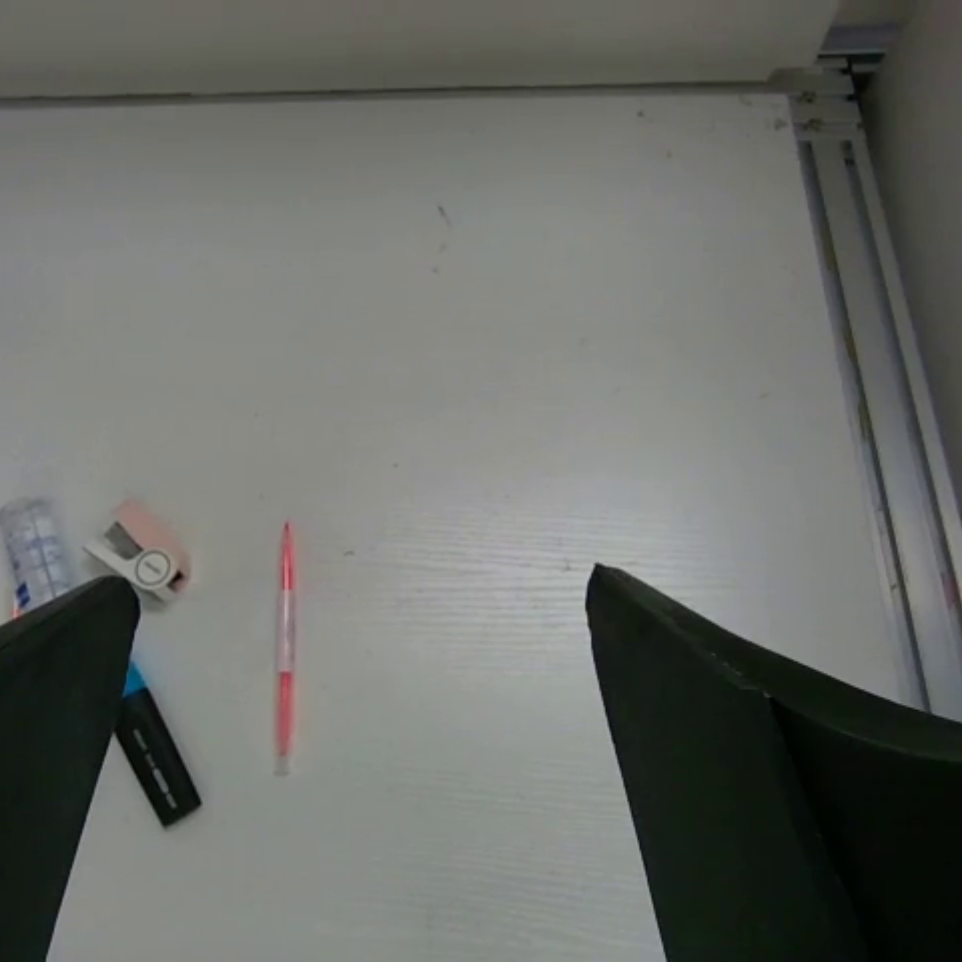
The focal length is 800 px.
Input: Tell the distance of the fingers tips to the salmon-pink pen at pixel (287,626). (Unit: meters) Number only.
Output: 0.329
